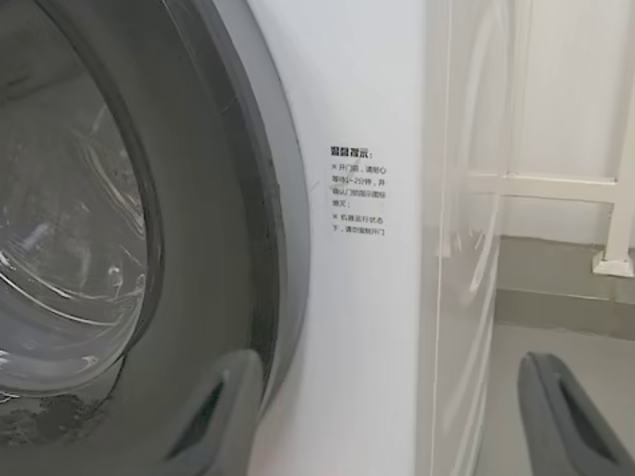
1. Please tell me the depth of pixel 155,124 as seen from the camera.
34.3 cm
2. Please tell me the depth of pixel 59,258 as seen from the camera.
50.3 cm
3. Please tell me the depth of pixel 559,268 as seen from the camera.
129.5 cm
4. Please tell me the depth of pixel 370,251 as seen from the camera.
36.5 cm
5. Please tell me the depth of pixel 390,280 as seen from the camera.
36.6 cm
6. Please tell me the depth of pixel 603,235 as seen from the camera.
136.2 cm
